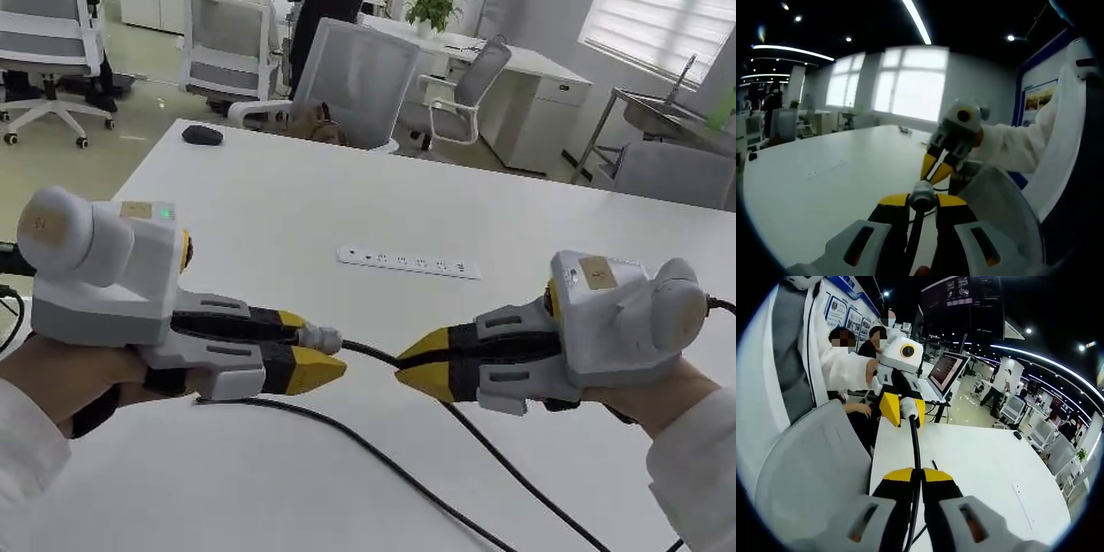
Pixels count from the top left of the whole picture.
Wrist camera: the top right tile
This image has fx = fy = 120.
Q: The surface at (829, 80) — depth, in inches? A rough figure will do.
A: 120 in from the camera.
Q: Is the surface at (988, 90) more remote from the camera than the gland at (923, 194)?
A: Yes
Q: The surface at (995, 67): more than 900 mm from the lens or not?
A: Yes
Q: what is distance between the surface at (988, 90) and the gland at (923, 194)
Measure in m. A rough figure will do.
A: Close to 2.64 m.
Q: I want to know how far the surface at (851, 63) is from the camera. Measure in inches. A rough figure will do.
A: It's about 109 in away.
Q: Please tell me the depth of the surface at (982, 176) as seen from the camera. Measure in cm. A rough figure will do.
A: 37 cm from the camera.
